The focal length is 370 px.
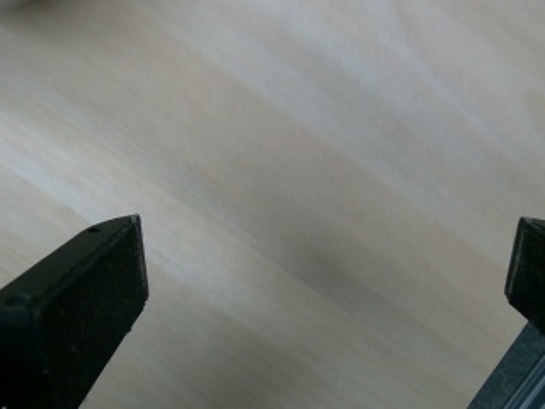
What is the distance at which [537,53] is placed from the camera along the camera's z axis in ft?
0.484

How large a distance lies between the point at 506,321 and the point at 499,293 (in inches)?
0.51

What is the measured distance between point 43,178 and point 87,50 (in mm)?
55

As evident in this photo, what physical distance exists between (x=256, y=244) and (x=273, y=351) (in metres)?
0.047

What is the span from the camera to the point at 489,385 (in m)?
0.161

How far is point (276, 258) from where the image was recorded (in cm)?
15.6

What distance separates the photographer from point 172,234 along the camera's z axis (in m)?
0.156

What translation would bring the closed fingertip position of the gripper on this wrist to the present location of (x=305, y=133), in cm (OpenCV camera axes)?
(-0.1, -3.6, 4.1)

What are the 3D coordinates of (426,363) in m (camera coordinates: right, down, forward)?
(0.068, 0.070, 0.158)

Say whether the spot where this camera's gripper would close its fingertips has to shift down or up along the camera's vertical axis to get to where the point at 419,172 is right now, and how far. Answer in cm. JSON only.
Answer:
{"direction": "up", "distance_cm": 2.0}

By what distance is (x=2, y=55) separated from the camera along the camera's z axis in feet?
0.500

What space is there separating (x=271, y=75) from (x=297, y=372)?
0.413ft

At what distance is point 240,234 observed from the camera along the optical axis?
0.156 m

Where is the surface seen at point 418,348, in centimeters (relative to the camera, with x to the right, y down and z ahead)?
(6.4, 6.3, 15.8)

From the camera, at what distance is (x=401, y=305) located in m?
0.157

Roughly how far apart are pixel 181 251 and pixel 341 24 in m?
0.114

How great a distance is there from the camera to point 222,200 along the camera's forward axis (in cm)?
15.5

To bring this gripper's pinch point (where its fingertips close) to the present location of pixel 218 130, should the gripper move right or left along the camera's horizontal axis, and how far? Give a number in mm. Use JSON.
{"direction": "left", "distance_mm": 37}

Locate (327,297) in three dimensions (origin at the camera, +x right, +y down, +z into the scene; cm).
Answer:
(2.4, 4.0, 15.7)

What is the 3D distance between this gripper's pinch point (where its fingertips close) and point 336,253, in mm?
47

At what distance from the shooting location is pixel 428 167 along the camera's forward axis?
152 millimetres
